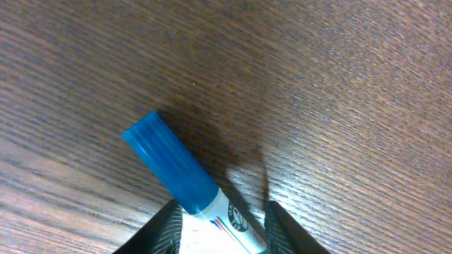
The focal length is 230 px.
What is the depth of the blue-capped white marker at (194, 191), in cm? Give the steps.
Actual size ≈ 1.4 cm
Opposite edges: (180, 204), (211, 178)
Size in the image = sqrt((211 - 180)^2 + (204 - 178)^2) = 40 px
Distance = focal length * actual size / size in the image = 230 * 1.4 / 40 = 8.1 cm
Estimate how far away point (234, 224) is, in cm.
8.3
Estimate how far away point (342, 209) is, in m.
0.105
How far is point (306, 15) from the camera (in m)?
0.084
